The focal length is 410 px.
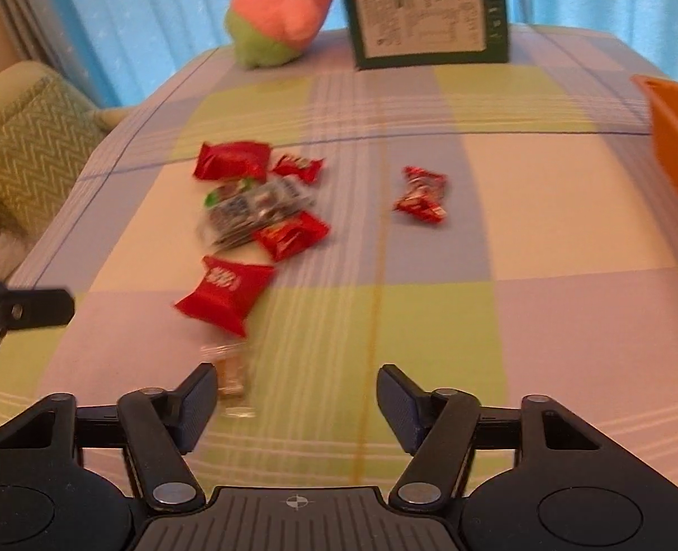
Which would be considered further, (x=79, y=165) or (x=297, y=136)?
(x=79, y=165)

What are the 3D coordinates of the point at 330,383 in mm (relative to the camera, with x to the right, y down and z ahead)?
(-4, 56, 215)

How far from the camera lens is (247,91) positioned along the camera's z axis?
500 millimetres

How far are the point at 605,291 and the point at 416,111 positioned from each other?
0.257 metres

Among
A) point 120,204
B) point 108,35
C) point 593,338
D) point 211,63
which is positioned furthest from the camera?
point 108,35

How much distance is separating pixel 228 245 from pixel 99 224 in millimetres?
163

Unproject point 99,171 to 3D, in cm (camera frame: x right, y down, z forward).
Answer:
(-27.8, -12.3, 42.5)

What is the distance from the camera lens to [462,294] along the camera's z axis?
0.793 feet

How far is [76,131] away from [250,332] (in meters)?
1.077

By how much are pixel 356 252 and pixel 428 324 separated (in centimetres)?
7.3

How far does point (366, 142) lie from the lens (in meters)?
0.367

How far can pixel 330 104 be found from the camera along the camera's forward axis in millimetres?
428

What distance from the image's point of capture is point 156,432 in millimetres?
73

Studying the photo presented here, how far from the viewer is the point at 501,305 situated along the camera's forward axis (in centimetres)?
23.2

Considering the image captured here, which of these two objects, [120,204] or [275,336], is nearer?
[275,336]

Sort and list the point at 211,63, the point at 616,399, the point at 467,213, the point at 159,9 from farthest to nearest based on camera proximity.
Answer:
the point at 159,9 > the point at 211,63 > the point at 467,213 > the point at 616,399

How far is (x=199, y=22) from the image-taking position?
0.888m

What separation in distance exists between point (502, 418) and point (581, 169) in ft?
0.985

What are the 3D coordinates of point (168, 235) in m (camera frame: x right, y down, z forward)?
(-0.137, -0.033, 0.320)

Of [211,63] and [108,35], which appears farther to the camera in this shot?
[108,35]

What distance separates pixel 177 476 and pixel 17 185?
115.5 cm

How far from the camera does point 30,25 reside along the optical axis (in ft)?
3.133

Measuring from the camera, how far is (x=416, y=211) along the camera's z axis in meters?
0.280
